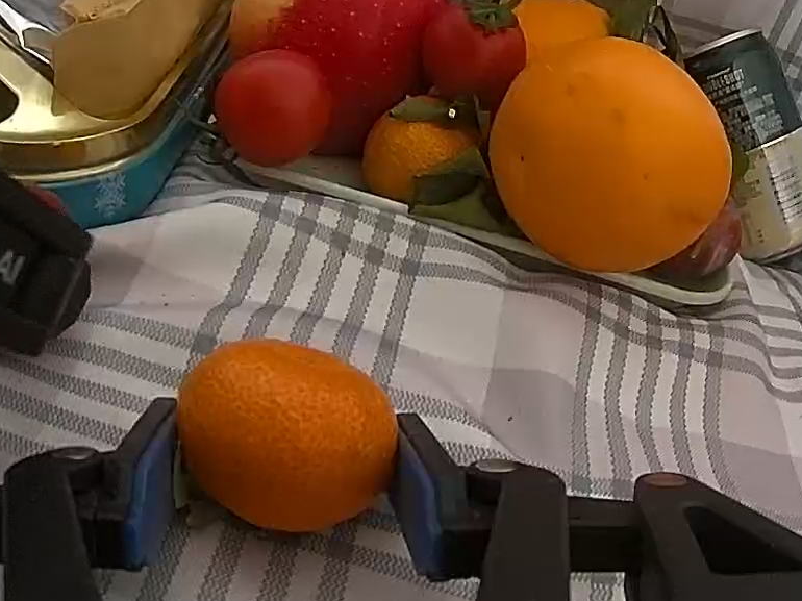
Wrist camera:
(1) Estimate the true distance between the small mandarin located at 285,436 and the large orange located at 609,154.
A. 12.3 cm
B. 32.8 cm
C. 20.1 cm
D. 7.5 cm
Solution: A.
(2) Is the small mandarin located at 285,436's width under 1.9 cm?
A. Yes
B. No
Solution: B.
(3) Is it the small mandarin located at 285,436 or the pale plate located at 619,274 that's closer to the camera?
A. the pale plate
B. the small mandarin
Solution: B.
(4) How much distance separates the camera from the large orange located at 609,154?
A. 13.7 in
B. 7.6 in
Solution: B.
